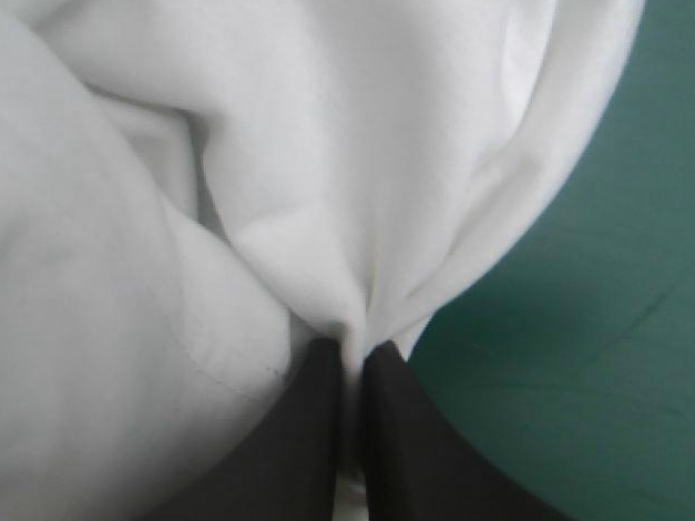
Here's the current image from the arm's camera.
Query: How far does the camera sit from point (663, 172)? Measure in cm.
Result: 10.8
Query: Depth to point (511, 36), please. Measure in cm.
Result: 9.6
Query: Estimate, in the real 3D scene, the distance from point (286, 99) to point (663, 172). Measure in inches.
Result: 2.9
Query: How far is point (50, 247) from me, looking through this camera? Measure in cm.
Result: 9.0
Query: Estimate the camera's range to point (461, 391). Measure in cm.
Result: 12.2
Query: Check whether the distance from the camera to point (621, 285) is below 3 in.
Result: No.
